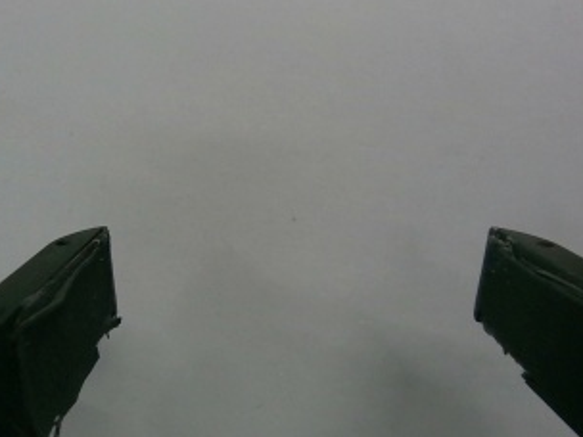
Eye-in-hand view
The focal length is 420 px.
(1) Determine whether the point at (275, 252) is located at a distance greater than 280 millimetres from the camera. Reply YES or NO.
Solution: NO
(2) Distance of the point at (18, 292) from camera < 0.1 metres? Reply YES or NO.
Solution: YES
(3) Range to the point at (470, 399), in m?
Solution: ~0.124 metres
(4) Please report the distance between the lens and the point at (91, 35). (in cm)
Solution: ~18.5 centimetres
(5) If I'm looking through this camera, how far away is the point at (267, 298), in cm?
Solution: ~13.1 centimetres
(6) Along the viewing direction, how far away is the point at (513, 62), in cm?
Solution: ~20.7 centimetres
